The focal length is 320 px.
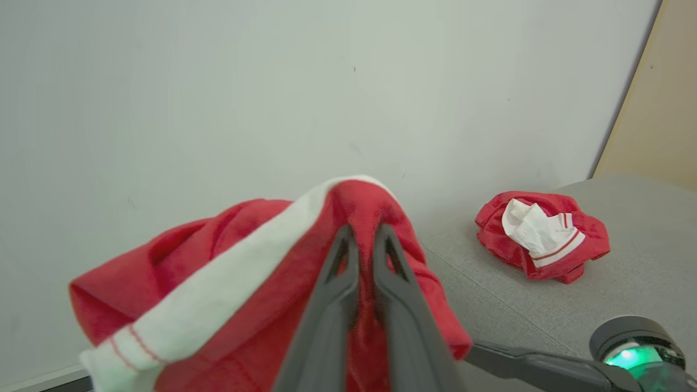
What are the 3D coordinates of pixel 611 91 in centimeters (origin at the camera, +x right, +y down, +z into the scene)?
(112.9, -45.2, 131.8)

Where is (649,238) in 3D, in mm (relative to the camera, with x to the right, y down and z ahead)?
(567, 80, 563)

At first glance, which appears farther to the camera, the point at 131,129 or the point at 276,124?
the point at 276,124

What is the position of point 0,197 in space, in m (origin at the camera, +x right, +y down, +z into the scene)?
(-0.489, 0.002, 0.436)

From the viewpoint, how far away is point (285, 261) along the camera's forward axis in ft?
0.330

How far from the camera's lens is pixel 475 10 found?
2.473ft

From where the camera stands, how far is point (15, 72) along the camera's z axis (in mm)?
401

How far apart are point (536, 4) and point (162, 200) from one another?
40.84 inches

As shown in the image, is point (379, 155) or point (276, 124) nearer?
point (276, 124)

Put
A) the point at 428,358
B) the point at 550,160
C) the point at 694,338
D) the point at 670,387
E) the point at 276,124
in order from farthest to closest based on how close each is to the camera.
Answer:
the point at 550,160 → the point at 276,124 → the point at 694,338 → the point at 670,387 → the point at 428,358

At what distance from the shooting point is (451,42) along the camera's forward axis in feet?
2.478

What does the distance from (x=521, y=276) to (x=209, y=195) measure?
0.553 metres

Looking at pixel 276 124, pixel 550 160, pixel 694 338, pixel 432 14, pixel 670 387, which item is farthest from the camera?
pixel 550 160

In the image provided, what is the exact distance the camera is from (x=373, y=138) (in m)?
0.746

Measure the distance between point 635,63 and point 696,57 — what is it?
24.7 centimetres

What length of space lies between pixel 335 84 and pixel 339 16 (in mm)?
119

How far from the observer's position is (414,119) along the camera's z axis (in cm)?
78.9

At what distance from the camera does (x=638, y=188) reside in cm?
80.2

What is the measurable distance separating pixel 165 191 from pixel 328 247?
544 mm

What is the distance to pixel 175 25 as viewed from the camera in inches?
18.67

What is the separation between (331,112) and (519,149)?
0.764 m

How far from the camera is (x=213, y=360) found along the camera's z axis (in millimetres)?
102
